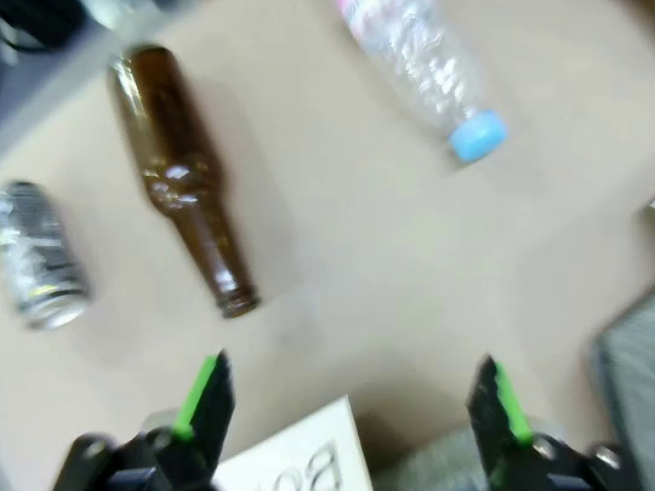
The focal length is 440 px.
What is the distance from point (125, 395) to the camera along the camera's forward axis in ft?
0.804

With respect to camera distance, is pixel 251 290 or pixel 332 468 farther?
pixel 251 290

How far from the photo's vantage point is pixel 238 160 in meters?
0.267

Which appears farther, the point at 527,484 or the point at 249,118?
the point at 249,118

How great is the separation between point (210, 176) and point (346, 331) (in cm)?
11.6

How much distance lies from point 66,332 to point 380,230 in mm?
216

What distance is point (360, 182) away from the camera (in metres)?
0.261

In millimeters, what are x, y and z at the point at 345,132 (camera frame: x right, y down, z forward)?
(11, -70, 267)

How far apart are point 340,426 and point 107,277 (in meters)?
0.174

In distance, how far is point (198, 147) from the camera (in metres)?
0.237

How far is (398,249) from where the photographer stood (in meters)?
0.251

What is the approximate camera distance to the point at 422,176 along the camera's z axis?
25.5cm

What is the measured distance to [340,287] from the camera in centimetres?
25.2

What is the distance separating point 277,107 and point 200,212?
0.089m

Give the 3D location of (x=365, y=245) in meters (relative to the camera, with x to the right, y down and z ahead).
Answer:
(0.022, 0.000, 0.255)

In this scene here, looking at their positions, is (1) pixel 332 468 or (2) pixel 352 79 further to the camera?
(2) pixel 352 79

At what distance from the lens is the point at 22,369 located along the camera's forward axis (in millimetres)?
253

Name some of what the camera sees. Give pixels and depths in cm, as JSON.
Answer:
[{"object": "brown bottle", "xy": [184, 177], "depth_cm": 22.8}]
